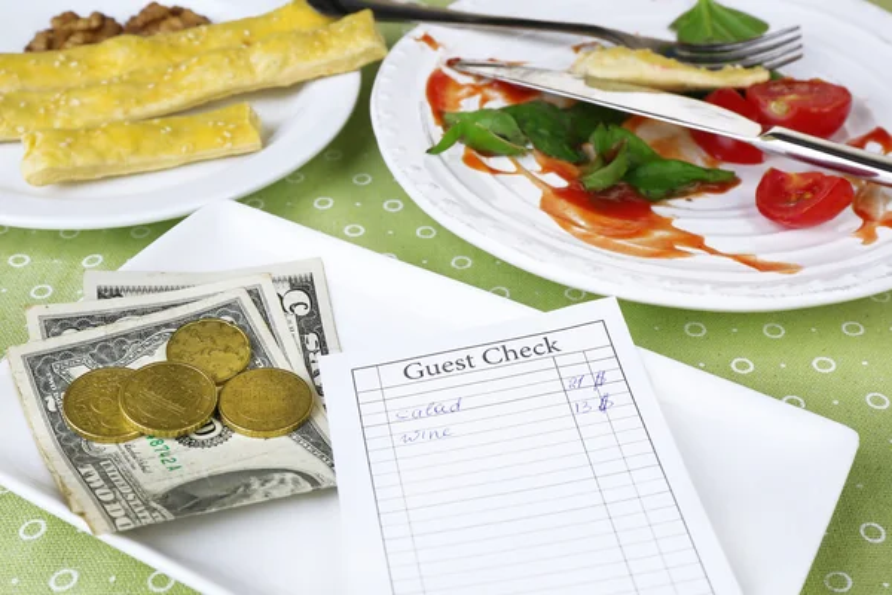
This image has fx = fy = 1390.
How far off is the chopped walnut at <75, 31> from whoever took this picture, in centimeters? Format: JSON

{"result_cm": 52.4}

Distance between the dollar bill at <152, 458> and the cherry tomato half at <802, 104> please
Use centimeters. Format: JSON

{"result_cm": 25.1}

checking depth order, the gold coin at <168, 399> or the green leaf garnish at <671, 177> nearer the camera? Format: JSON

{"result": "gold coin"}

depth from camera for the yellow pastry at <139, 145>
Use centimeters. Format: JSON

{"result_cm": 45.5}

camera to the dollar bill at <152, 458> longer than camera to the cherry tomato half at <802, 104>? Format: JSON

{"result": false}

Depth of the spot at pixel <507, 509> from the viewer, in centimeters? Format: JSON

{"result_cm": 33.2}

